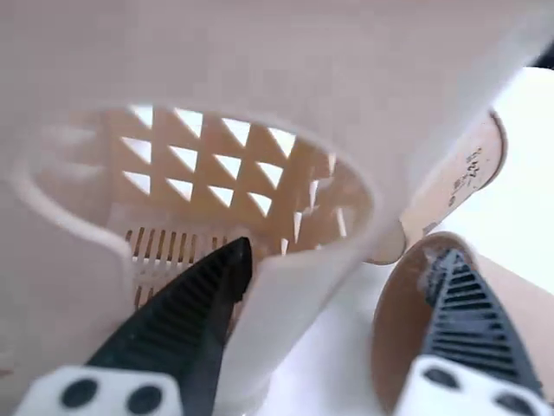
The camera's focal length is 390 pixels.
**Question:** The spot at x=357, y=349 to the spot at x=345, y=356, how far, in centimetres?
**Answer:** 0.7 centimetres

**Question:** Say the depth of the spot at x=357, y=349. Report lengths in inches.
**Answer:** 7.1 inches

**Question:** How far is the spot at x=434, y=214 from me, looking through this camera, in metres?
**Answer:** 0.167 metres

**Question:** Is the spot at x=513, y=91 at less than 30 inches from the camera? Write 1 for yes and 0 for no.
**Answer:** 1

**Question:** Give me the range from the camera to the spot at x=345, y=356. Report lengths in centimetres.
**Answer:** 17.7 centimetres

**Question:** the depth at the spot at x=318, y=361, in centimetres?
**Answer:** 17.3 centimetres

